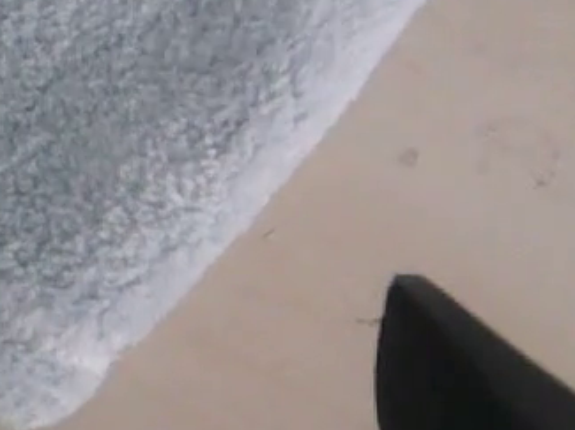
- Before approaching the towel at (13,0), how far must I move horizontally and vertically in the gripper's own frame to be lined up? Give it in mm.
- left 32 millimetres, up 29 millimetres
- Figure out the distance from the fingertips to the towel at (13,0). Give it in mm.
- ~93 millimetres
